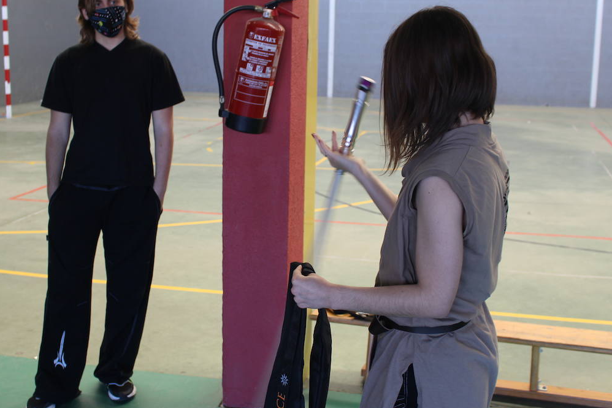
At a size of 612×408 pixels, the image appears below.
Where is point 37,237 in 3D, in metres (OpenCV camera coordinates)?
(-2.26, 0.28, 6.17)

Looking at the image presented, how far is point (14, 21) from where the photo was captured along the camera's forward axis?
47.5 ft

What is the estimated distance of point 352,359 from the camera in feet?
13.1

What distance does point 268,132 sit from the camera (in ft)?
9.90

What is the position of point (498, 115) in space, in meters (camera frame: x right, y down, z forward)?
(3.75, -1.72, 14.45)

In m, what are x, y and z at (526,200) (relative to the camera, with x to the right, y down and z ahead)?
(2.33, -0.03, 7.87)

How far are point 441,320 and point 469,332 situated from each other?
0.08 m

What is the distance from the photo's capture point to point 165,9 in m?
17.8

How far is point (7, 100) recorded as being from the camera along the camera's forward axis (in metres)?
13.3

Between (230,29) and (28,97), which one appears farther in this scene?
(28,97)

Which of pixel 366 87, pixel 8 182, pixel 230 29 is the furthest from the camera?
pixel 8 182

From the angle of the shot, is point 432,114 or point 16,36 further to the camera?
point 16,36

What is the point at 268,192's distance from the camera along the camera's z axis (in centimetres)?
307

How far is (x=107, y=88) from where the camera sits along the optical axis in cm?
306

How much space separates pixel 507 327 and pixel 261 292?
1.20 meters

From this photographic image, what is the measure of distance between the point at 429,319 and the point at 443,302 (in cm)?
12

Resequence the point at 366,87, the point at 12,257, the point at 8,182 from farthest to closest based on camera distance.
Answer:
the point at 8,182
the point at 12,257
the point at 366,87

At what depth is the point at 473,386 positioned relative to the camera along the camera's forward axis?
1630 mm

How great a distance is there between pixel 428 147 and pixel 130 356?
220 cm

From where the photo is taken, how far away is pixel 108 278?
327 cm

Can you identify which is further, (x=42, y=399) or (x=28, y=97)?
(x=28, y=97)

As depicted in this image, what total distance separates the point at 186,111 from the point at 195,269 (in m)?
9.73

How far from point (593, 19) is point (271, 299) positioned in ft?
48.7
